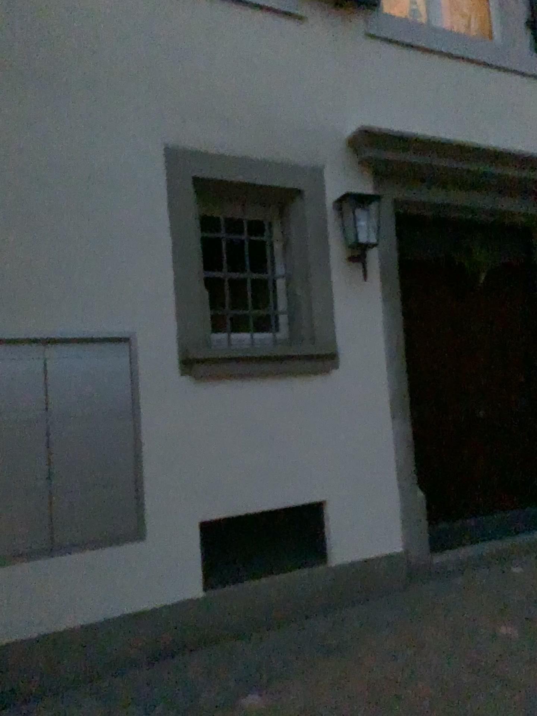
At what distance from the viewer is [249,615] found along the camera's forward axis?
3094mm

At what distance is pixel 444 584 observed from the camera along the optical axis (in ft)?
11.5

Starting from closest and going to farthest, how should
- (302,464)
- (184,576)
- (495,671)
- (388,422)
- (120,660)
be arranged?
(495,671), (120,660), (184,576), (302,464), (388,422)

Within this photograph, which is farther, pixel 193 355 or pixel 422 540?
pixel 422 540

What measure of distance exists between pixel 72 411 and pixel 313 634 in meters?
1.64

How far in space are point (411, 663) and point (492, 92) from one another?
380 cm

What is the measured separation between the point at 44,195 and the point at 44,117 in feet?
1.31

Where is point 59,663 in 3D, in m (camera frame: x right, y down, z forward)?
(-0.93, 1.40, 2.65)

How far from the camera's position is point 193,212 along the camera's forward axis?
3266 mm

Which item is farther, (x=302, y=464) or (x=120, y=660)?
(x=302, y=464)

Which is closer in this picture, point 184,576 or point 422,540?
point 184,576

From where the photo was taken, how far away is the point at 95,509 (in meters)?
2.81

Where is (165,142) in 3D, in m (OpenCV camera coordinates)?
(-0.55, -1.11, 3.18)

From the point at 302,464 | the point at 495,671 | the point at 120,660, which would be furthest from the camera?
the point at 302,464

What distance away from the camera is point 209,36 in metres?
3.35

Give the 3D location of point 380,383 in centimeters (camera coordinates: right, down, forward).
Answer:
(70, 20, 367)

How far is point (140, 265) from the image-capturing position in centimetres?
304

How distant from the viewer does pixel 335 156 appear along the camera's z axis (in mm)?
3666

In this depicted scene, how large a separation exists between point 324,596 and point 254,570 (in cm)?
42

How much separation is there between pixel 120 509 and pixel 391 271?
215 centimetres

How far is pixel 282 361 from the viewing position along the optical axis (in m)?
3.33

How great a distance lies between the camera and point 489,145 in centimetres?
420

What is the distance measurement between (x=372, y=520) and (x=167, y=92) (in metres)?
2.70
